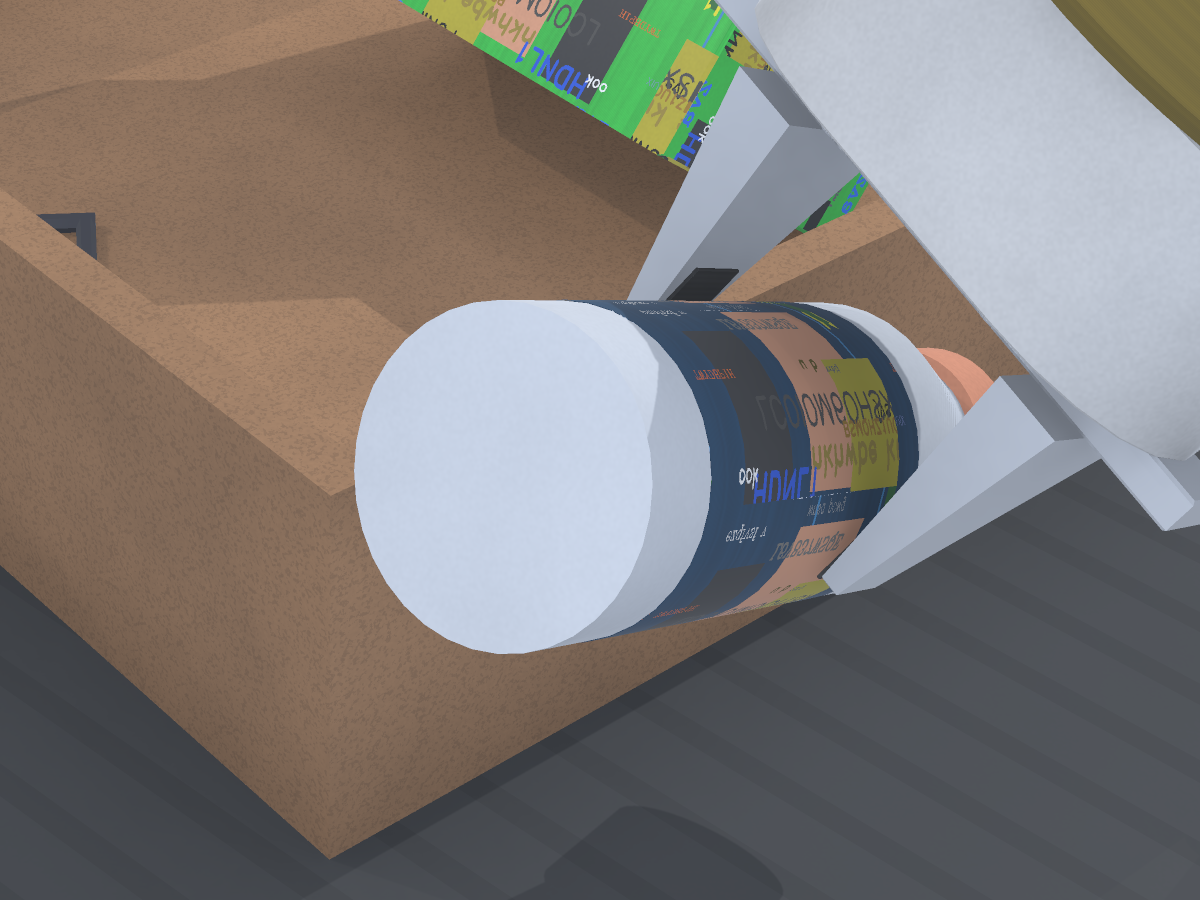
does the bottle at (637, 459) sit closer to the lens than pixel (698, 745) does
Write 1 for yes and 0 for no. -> 1
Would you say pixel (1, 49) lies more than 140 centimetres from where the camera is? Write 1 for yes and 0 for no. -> 0
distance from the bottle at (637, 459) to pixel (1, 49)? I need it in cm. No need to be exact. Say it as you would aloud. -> Thirty-seven centimetres
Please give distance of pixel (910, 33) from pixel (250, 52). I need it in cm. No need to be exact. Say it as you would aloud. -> Thirty-three centimetres
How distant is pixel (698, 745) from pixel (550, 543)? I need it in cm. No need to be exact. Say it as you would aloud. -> Fifteen centimetres
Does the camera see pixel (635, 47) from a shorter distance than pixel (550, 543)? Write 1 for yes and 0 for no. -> 0
